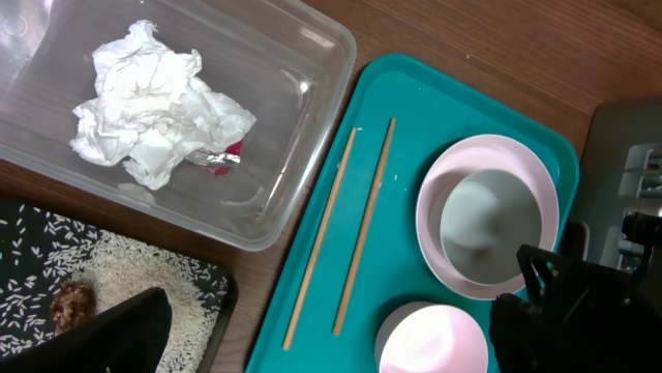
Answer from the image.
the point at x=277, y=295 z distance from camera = 33.9 centimetres
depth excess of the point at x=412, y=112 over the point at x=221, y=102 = 9.0 centimetres
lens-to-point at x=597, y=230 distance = 38.5 centimetres
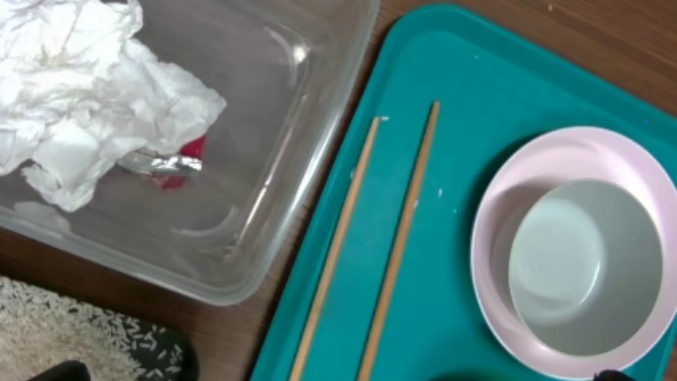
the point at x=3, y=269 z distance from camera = 31.3 centimetres
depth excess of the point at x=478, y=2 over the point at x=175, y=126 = 10.1 centimetres
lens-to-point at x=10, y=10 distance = 27.6 centimetres
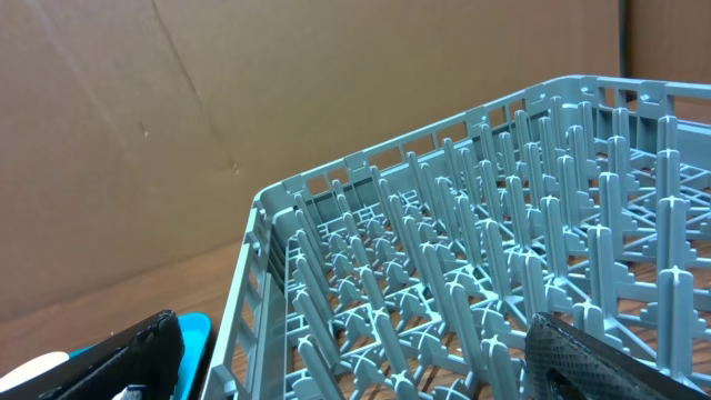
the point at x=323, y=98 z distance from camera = 56.7 centimetres
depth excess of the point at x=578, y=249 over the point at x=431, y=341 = 5.7 centimetres
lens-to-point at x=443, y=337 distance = 31.1 centimetres
